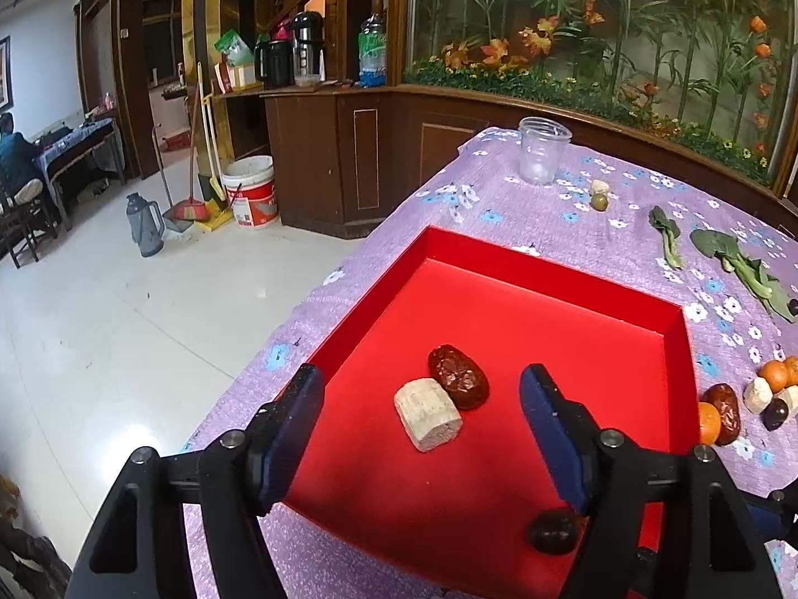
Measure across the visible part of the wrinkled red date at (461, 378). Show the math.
True size: about 4.3 cm
Opposite edges: (436, 348), (482, 404)
Size in pixels = sqrt((482 - 436)^2 + (404 - 348)^2) = 72 px
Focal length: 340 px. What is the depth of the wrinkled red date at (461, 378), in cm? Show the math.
Distance = focal length * true size / size in pixels = 340 * 4.3 / 72 = 20.3 cm
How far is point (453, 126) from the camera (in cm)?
130.0
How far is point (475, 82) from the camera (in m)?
1.21
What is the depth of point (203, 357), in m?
1.06
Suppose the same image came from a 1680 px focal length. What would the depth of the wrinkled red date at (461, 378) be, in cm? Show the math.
Distance = focal length * true size / size in pixels = 1680 * 4.3 / 72 = 100.3 cm
